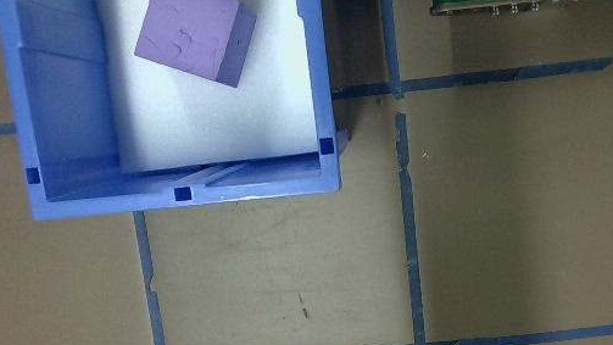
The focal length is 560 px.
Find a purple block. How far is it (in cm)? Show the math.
Location: (196, 32)
Edge pixels: (147, 15), (247, 46)
Apparent size = sqrt((247 - 147)**2 + (46 - 15)**2) = 105 px
Actual size ~ 7.3 cm
Depth = focal length * actual size / apparent size = 560 * 7.3 / 105 = 38.9 cm
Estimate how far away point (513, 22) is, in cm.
46.9
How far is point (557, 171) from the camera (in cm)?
48.9
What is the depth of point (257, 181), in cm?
36.8
